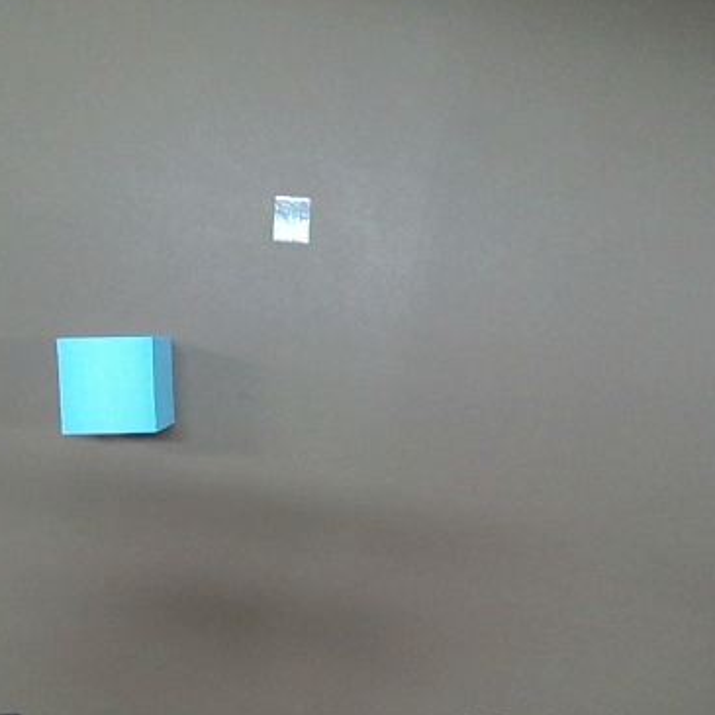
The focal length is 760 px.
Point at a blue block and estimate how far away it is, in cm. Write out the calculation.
Pixel: (116, 379)
Edges: (115, 337), (115, 433)
Span in pixels = 433 − 337 = 96 px
Real span ≈ 6.0 cm
Distance = focal length × real span ÷ span in pixels = 760 × 6.0 ÷ 96 = 47.5 cm
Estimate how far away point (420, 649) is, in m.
0.557
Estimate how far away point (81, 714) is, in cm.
56.8
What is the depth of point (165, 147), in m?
0.506
